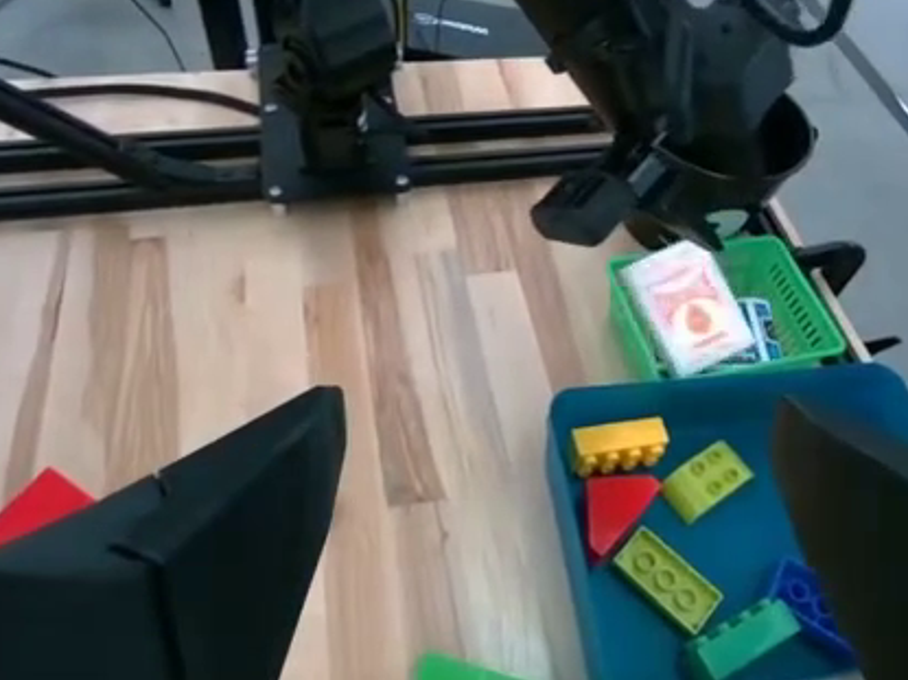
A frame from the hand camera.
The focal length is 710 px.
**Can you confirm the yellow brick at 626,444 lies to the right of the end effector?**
Yes.

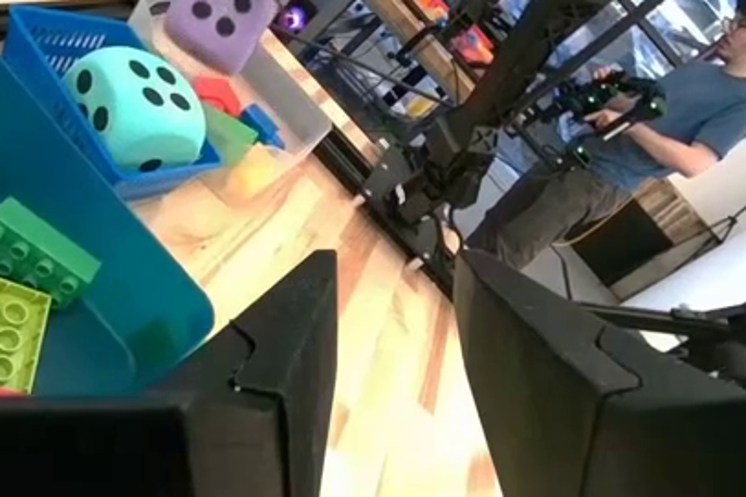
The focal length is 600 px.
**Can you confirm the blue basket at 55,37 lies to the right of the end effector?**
No.

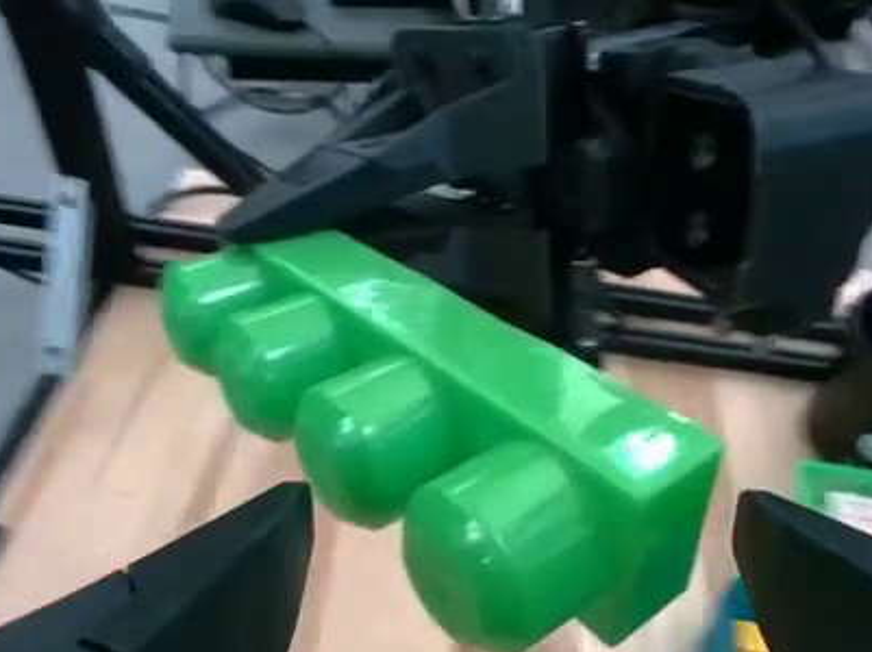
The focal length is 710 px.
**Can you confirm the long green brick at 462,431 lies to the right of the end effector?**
No.

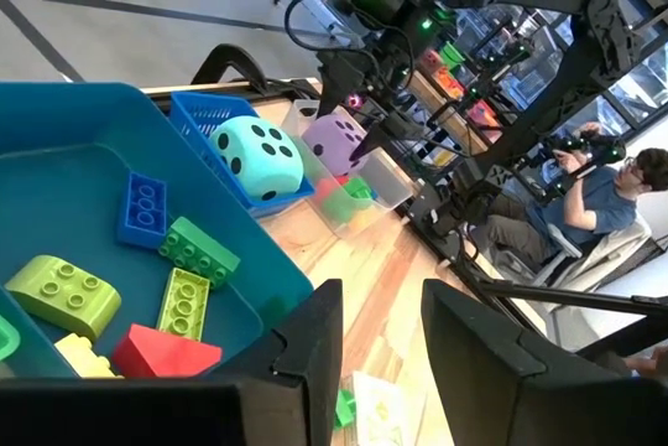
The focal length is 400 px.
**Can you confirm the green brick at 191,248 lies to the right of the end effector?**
No.

